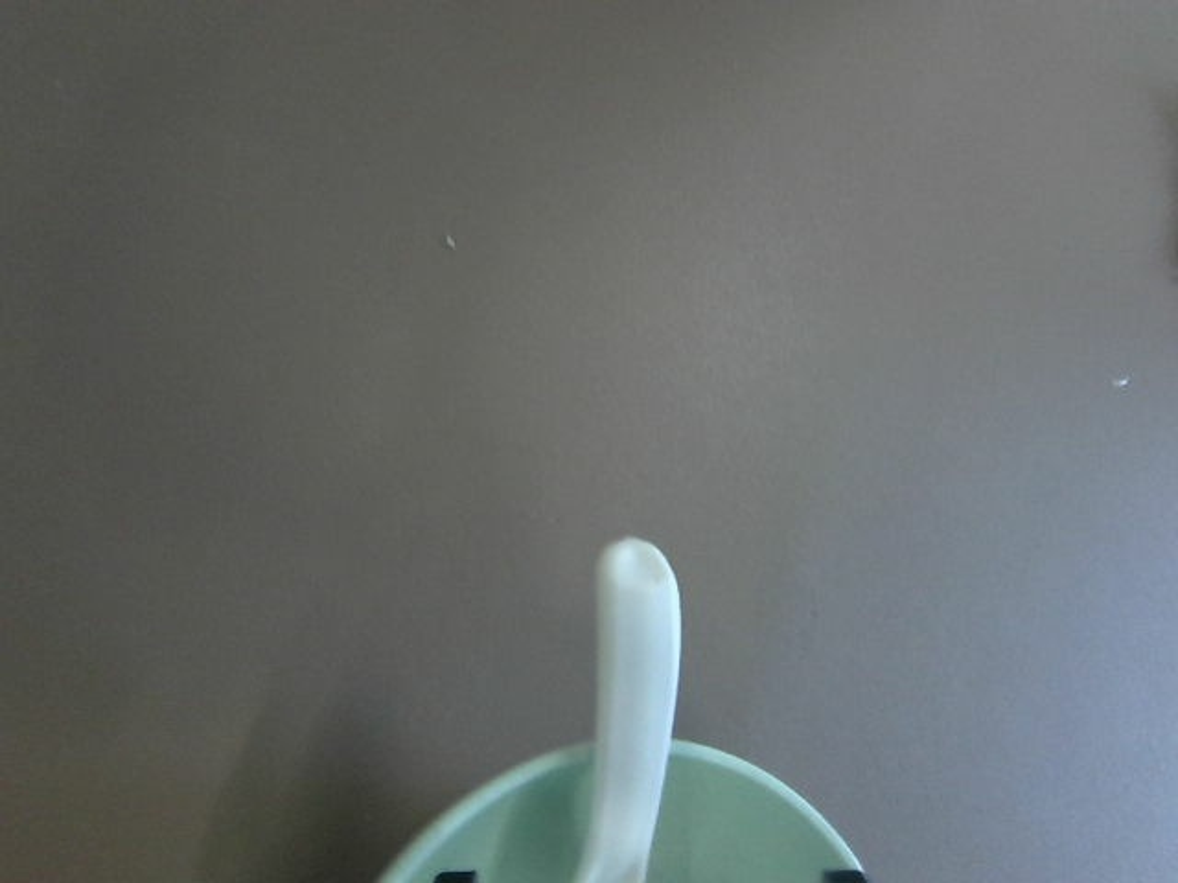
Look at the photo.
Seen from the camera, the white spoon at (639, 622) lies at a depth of 25 cm.
